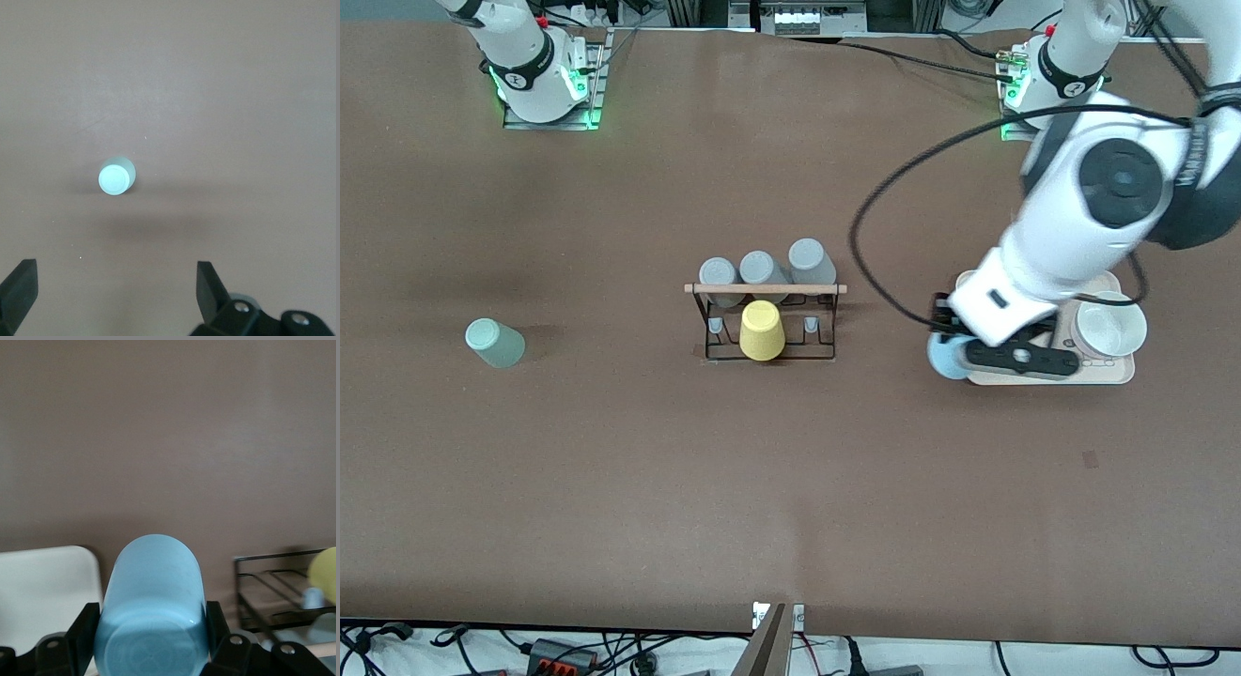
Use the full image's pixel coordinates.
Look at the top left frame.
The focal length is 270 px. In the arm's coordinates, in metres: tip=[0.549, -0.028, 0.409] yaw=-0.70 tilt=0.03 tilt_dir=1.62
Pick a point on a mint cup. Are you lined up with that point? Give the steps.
Mint cup: pixel (116, 176)
Where the gripper would land: (135, 179)
Offset right in the image ≈ -0.031 m
Offset up in the image ≈ 0.017 m
Image right, in the arm's axes = (cos(yaw), sin(yaw)) = (cos(-0.70), sin(-0.70)) = (0.765, -0.644)
Image up, in the arm's axes = (-sin(yaw), cos(yaw)) = (0.644, 0.765)
Move = offset right × image right + offset up × image up = -0.031 × (0.765, -0.644) + 0.017 × (0.644, 0.765) = (-0.013, 0.033) m
Goal = tip + move = (0.549, -0.028) + (-0.013, 0.033) = (0.536, 0.005) m
Length of the move = √((-0.013)² + 0.033²) = 0.035 m
Lined up (within 0.02 m)? 0.035 ≥ 0.02, so no
